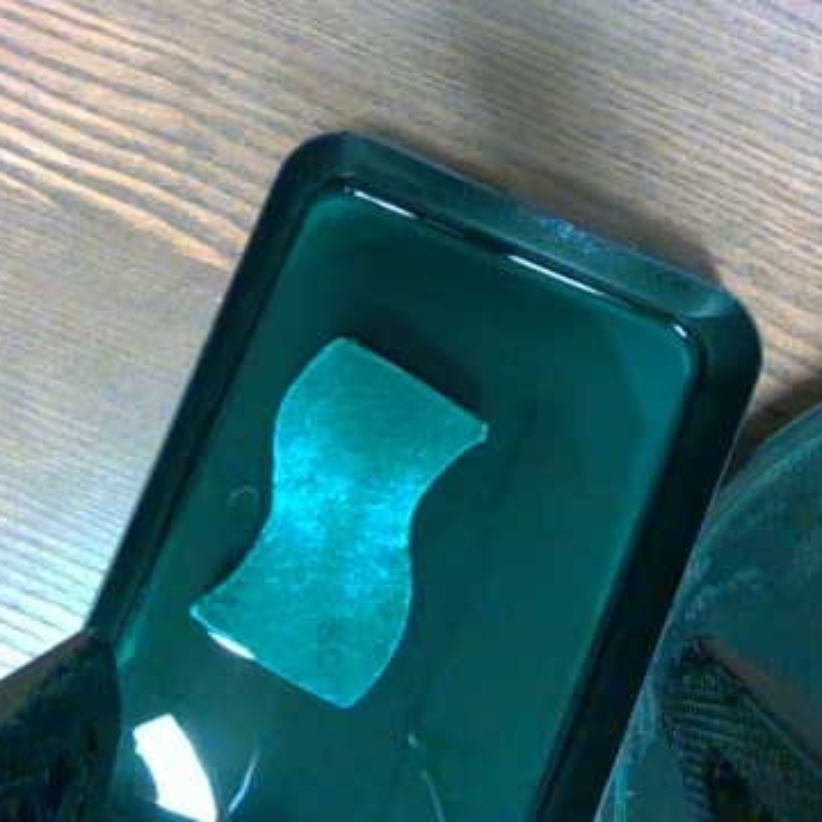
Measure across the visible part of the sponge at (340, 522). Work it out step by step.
Actual size ≈ 11.5 cm
Opposite edges: (274, 671), (407, 373)
Size in the image = √((407 − 274)² + (671 − 373)²) = 326 px
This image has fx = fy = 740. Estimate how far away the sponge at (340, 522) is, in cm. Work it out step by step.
Depth = focal length × actual size / size in the image = 740 × 11.5 / 326 = 26.1 cm
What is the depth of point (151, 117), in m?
0.297
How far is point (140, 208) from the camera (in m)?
0.294
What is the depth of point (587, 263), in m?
0.286
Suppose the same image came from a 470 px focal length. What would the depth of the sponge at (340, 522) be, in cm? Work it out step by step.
Depth = focal length × actual size / size in the image = 470 × 11.5 / 326 = 16.6 cm
